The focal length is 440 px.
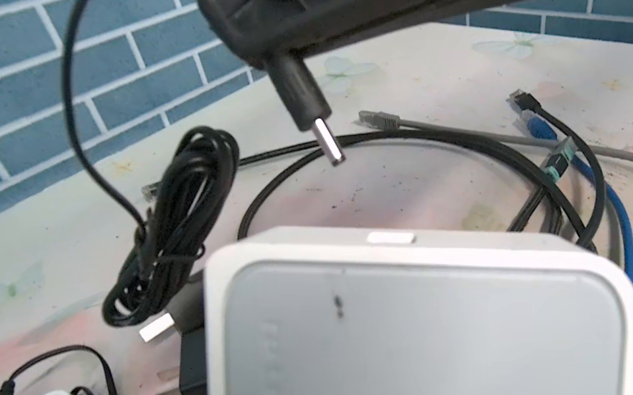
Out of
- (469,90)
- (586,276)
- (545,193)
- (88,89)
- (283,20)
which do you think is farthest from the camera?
(88,89)

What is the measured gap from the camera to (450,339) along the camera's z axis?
0.066 meters

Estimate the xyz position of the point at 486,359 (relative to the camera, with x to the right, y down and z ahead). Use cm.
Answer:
(2.7, 2.4, 6.4)

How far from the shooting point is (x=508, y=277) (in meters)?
0.064

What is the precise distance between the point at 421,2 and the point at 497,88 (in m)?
0.407

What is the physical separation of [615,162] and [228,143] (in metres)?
0.303

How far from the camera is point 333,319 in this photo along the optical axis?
0.230 ft

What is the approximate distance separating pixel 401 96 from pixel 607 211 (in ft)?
0.838

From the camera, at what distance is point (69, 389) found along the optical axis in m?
0.273

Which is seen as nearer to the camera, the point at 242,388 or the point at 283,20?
the point at 242,388

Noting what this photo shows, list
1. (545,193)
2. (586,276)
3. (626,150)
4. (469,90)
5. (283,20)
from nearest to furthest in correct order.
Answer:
(586,276)
(283,20)
(545,193)
(626,150)
(469,90)

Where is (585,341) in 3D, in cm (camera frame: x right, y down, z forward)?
(4.2, 2.1, 6.1)

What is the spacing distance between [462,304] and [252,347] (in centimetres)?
3.4

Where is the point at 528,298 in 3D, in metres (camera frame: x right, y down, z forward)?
(0.033, 0.015, 0.063)

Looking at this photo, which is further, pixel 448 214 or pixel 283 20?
pixel 448 214

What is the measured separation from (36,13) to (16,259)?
0.209 m

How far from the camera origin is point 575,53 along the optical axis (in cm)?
48.2

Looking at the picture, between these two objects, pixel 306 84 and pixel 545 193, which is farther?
pixel 545 193

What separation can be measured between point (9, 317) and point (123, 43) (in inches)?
11.17

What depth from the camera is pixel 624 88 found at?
0.399 meters

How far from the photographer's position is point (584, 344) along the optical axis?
0.061 meters

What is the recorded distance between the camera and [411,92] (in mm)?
485

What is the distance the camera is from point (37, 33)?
46.7cm
